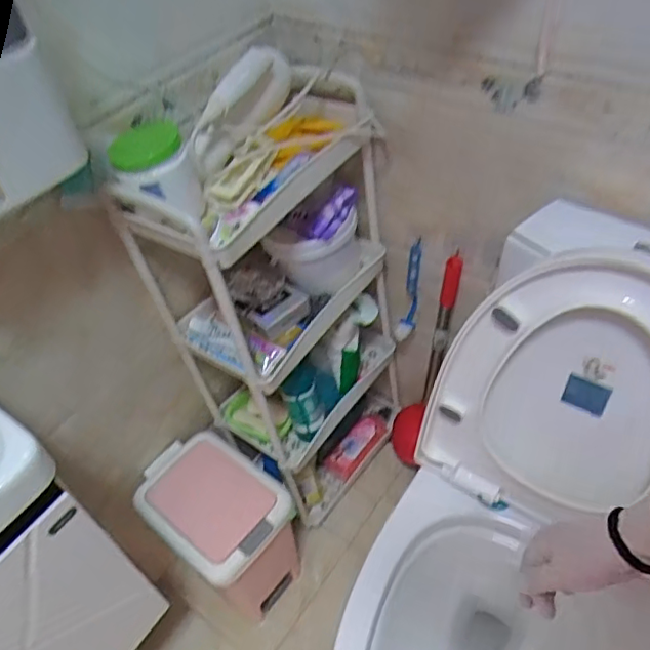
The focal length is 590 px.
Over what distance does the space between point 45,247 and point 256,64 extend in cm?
37.2

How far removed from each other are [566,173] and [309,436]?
652mm

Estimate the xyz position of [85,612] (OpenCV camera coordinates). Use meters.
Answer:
(-0.314, 0.377, 0.773)

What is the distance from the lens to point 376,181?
0.96 meters

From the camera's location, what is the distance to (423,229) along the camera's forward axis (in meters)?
1.01

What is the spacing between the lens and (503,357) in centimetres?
77.8

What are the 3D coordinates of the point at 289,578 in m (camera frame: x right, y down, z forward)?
(-0.075, 0.538, 1.249)

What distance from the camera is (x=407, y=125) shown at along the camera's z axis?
0.87m

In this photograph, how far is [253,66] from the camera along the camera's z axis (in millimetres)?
770

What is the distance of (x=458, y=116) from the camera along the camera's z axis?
81.5 cm

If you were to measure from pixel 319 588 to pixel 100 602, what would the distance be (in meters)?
0.58

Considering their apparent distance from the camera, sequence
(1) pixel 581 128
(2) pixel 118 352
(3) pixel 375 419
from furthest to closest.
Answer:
(3) pixel 375 419, (2) pixel 118 352, (1) pixel 581 128

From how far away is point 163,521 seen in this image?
1.01m

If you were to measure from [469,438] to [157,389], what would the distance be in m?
0.52

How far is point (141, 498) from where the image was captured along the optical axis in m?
1.05

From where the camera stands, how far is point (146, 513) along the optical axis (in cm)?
103.6

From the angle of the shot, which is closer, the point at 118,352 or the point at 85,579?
the point at 85,579

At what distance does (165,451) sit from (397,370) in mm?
523

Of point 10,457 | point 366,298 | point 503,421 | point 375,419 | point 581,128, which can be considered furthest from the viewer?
point 375,419

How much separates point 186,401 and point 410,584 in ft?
1.70

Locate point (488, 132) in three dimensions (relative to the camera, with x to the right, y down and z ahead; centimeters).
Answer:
(22.3, -26.2, 80.5)

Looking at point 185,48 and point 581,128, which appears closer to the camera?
point 581,128

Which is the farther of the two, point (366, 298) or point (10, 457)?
point (366, 298)
